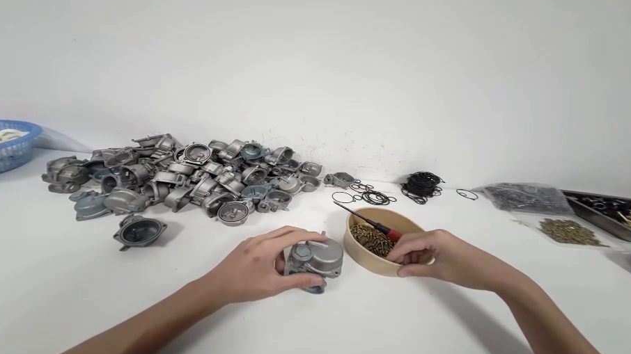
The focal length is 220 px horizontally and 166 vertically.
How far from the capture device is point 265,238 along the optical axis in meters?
0.299

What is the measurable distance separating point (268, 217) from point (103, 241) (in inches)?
10.66

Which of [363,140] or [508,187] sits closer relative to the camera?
[363,140]

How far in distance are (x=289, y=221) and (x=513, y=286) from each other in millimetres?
320

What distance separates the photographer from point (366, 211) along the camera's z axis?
46.3cm

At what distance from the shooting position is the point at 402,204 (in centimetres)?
60.3

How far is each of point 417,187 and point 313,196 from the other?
28.6 centimetres

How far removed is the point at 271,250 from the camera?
283mm

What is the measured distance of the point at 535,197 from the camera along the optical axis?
0.661m

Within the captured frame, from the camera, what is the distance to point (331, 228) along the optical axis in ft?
1.546

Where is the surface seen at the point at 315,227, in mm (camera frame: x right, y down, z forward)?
(-2, 129, 463)

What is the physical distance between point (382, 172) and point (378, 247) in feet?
0.987

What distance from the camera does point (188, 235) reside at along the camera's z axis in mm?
384

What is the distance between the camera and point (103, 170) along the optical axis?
451 mm

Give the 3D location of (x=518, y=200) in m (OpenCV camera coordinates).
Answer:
(0.536, 0.074, 0.659)

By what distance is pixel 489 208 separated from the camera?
2.193 ft

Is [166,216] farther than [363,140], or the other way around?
[363,140]

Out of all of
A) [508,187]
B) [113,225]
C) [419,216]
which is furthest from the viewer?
[508,187]

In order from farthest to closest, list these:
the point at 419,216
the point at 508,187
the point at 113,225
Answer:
1. the point at 508,187
2. the point at 419,216
3. the point at 113,225

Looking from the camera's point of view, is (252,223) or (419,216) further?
(419,216)

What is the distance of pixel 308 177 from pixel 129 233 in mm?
381

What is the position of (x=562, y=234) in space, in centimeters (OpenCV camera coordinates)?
(57.7, 16.9, 61.2)

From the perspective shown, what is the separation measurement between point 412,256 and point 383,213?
0.361 feet
